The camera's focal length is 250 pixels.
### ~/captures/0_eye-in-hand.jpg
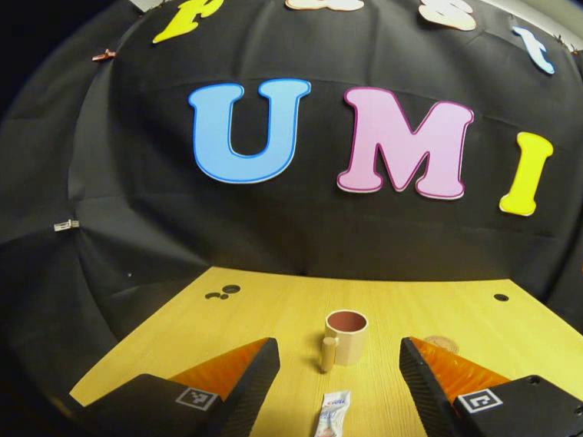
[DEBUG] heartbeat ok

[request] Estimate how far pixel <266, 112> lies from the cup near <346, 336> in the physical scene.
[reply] About 23.2 inches.
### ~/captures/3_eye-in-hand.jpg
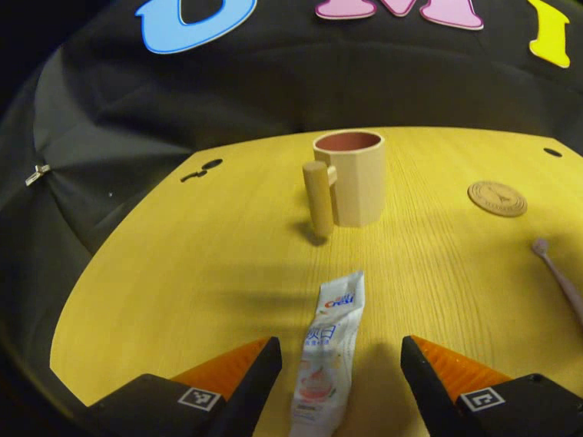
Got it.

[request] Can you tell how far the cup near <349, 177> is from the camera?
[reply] About 9.6 inches.
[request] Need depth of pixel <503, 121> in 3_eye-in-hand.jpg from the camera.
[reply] About 16.0 inches.
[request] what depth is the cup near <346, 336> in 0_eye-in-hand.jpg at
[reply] About 14.3 inches.
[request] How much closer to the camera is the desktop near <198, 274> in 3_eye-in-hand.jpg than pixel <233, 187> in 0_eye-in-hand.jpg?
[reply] 15.1 inches.
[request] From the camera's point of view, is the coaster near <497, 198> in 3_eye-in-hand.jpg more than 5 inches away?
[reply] Yep.
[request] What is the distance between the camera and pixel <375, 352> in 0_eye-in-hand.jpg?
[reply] About 15.8 inches.
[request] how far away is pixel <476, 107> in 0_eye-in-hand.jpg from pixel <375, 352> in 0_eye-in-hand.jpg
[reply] About 29.0 inches.
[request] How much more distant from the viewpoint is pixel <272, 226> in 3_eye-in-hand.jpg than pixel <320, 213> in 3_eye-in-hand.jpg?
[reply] About 3.1 inches.
